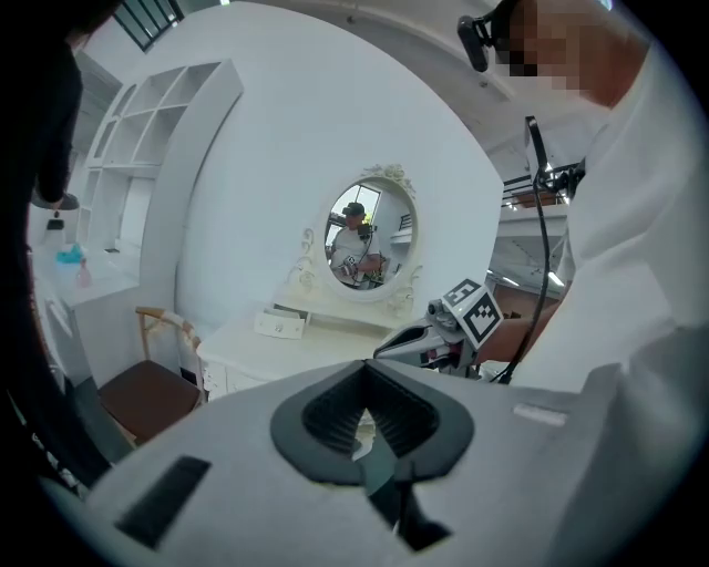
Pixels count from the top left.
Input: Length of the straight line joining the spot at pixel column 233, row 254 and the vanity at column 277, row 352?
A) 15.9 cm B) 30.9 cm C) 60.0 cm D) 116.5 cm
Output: C
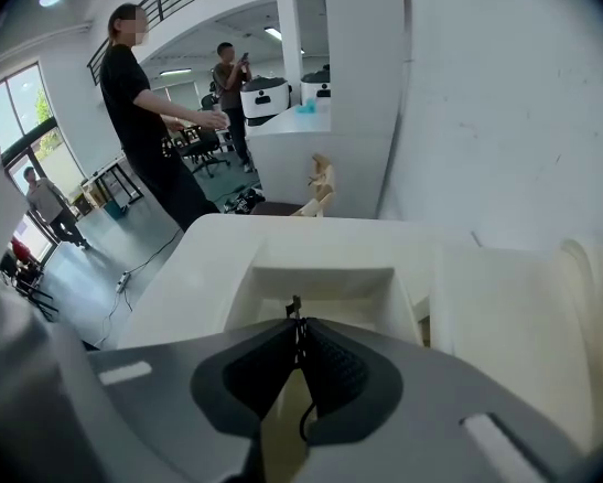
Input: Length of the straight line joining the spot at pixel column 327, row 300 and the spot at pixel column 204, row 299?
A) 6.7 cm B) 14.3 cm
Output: B
